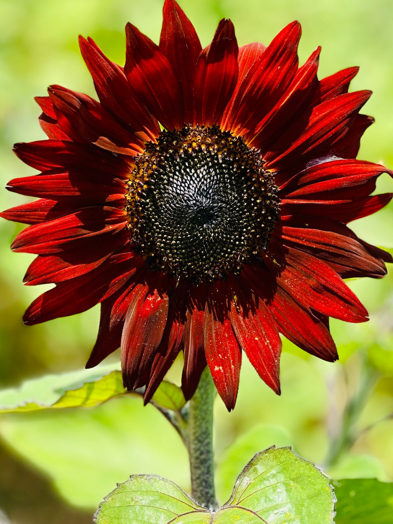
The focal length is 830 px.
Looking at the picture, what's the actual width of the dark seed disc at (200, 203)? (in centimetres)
6.3
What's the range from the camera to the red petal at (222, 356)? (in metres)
0.334
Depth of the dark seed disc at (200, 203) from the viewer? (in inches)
13.7
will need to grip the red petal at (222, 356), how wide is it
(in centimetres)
1.4
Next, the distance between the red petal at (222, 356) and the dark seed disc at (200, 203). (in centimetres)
6.5
